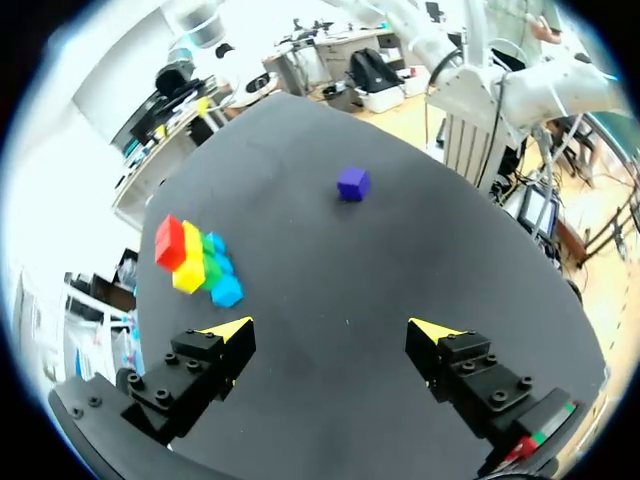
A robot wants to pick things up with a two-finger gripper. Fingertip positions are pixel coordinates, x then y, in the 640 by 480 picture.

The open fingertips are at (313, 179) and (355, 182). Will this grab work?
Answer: No

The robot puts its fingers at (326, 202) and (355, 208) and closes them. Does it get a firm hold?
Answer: No

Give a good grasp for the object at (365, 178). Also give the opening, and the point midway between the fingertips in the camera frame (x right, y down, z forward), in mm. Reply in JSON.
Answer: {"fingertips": [[333, 185], [379, 191]], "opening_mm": 67, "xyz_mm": [35, -76, 275]}

